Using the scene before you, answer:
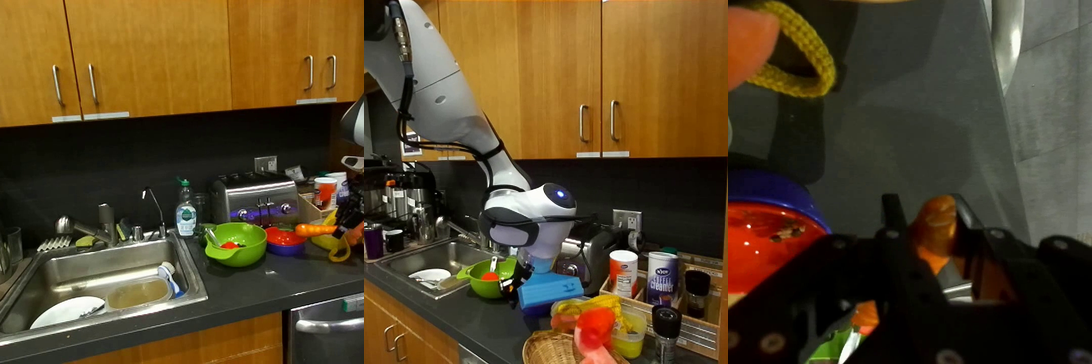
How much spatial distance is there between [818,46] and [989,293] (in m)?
0.155

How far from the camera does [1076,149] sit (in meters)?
1.932

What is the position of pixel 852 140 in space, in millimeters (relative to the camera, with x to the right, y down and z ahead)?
(-43, -31, 273)

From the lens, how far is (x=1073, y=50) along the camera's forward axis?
1438 mm

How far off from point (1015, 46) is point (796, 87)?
0.686 feet

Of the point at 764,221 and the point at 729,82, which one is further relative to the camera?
the point at 764,221

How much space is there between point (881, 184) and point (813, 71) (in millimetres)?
127

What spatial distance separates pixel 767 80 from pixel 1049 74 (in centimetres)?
148.3

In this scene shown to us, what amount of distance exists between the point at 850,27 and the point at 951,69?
0.070 metres

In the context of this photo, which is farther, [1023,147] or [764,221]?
[1023,147]

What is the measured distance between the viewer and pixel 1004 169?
334mm

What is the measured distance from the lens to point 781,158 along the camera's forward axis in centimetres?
27.3

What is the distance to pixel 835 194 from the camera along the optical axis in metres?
0.319

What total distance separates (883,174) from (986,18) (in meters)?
0.141

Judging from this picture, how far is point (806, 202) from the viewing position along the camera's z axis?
0.272m

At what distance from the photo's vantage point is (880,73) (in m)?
0.232

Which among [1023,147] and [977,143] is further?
[1023,147]

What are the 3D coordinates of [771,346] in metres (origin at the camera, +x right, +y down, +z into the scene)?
(-0.031, 0.037, 0.080)

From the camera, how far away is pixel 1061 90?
1.593 meters

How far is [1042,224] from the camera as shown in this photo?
253.6 cm

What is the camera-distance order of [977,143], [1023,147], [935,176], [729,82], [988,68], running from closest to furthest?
[729,82], [988,68], [977,143], [935,176], [1023,147]

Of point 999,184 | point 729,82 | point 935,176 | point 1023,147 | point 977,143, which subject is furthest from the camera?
point 1023,147

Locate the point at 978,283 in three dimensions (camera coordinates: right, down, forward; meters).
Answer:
(0.024, 0.037, 0.141)
